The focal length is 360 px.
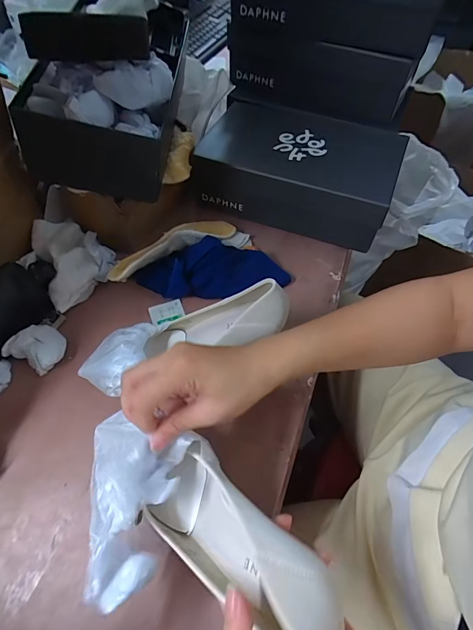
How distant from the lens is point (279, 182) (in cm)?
51.7

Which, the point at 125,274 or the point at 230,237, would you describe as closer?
the point at 125,274

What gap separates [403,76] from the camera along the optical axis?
545 millimetres

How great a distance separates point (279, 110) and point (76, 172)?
1.186 feet

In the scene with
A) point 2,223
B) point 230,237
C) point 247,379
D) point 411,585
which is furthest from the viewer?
point 230,237

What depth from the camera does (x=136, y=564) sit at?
27.2 centimetres

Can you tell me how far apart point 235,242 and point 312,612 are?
1.477 feet

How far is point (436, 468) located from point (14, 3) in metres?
1.184

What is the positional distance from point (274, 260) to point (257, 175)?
0.402 feet

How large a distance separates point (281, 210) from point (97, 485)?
1.395ft

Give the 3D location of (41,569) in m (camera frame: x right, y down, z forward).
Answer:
(-0.179, 0.234, 0.334)

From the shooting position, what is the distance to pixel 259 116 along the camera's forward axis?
2.005 ft

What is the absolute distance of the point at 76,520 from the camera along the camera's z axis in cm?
35.9

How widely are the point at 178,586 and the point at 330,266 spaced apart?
429 millimetres

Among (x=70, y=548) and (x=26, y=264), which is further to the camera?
(x=26, y=264)

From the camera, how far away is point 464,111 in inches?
50.38

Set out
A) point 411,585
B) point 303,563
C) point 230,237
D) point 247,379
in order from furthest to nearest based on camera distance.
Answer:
point 230,237, point 411,585, point 247,379, point 303,563

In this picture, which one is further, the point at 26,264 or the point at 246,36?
the point at 246,36

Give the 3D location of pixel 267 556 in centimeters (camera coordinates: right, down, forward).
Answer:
(1.9, 14.8, 22.4)

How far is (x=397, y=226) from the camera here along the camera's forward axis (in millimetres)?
786

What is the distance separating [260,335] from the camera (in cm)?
37.1

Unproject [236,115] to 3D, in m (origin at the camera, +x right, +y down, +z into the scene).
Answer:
(0.000, -0.332, 0.605)

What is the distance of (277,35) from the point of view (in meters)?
0.558
